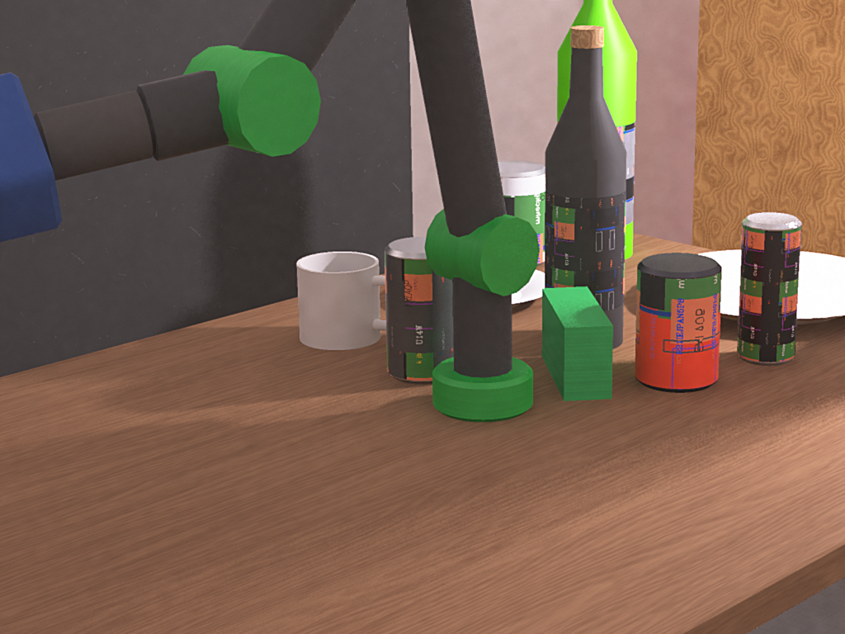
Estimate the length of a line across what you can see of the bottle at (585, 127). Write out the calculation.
Physical span: about 23.9 cm
Endpoints: (585, 26), (585, 286)
Span in pixels = 286 - 26 = 260 px
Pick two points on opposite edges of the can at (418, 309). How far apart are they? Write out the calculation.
Physical span: about 13.1 cm
Endpoints: (417, 237), (421, 383)
Span in pixels = sqrt((421 - 417)^2 + (383 - 237)^2) = 146 px
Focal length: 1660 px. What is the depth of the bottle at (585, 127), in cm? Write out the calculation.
Depth = focal length * physical span / span in pixels = 1660 * 23.9 / 260 = 152.6 cm
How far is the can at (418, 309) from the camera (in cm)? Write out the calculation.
Depth = focal length * physical span / span in pixels = 1660 * 13.1 / 146 = 148.9 cm
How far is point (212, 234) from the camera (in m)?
2.069
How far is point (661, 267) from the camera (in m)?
1.445
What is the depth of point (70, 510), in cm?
123.8
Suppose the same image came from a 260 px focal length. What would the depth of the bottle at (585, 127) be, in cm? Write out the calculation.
Depth = focal length * physical span / span in pixels = 260 * 23.9 / 260 = 23.9 cm
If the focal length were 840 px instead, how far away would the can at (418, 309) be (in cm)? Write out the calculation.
Depth = focal length * physical span / span in pixels = 840 * 13.1 / 146 = 75.4 cm
